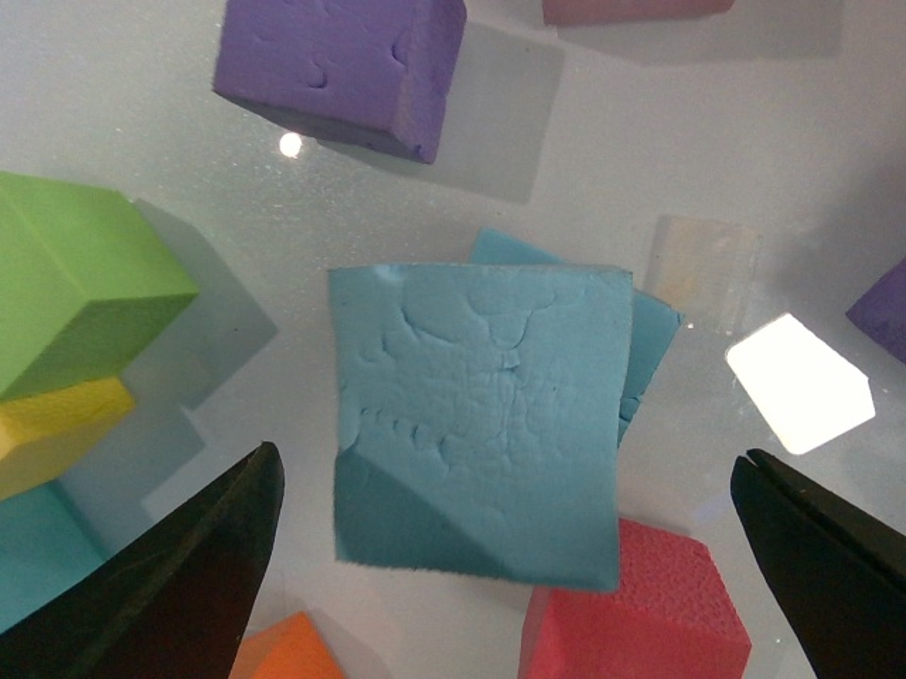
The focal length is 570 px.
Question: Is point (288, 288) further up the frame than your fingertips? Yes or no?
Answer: yes

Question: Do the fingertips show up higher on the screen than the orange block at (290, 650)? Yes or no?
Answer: yes

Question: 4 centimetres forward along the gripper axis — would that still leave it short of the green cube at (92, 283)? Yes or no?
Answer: yes

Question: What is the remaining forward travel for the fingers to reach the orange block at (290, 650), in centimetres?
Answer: 6.4 centimetres

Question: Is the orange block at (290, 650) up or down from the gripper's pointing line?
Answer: down

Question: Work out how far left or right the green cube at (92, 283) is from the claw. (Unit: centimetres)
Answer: 13.2 centimetres left

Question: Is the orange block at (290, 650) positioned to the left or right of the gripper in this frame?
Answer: left

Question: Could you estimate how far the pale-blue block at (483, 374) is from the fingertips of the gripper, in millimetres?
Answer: 17 millimetres

